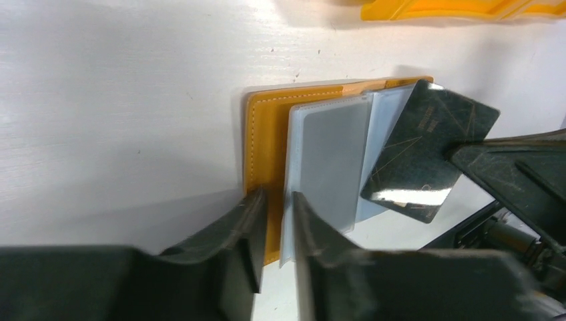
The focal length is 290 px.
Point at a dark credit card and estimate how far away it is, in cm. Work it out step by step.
Position in the image: (444, 120)
Edge pixels: (399, 212), (459, 95)
Size in the image = √((459 − 399)² + (212 − 95)²) = 131 px
True size ≈ 8.5 cm
Distance = focal length × true size ÷ size in the image = 290 × 8.5 ÷ 131 = 18.8 cm
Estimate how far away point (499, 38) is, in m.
0.262
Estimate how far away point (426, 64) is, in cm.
20.5
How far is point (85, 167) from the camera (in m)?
0.101
